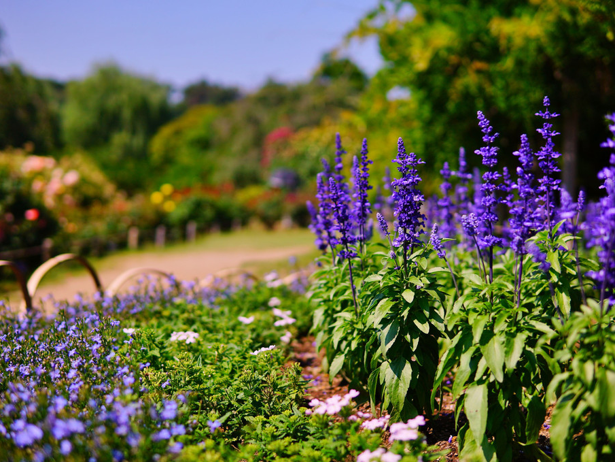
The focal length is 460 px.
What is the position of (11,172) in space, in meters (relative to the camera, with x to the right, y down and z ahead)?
(-6.93, -1.37, 10.53)

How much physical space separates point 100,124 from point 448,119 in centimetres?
3238

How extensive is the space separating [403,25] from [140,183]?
21553mm

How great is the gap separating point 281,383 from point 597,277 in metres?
1.91

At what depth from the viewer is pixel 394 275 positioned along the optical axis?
108 inches

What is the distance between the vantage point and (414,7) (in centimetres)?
788

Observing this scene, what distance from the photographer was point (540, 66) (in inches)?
234

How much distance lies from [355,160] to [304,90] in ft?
138

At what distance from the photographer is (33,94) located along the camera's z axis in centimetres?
1826

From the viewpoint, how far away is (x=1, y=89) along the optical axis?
15580 mm

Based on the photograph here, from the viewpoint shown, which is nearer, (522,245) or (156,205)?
(522,245)

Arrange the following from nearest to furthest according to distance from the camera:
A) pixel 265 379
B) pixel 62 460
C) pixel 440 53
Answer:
pixel 62 460 < pixel 265 379 < pixel 440 53

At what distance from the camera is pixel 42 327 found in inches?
141

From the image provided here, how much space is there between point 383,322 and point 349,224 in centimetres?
84

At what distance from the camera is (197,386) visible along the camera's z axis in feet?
9.11

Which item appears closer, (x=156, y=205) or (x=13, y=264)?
(x=13, y=264)

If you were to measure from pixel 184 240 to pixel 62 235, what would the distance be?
6.51 m

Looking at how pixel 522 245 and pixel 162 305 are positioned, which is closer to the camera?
pixel 522 245

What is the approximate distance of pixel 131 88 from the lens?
33.9 m

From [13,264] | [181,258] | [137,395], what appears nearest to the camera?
[137,395]

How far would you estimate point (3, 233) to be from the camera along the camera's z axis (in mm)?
9494

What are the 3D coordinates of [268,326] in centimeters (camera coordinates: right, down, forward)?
(-37, 91, 437)

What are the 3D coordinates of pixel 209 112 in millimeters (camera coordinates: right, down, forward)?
(-9503, -11468, 44229)
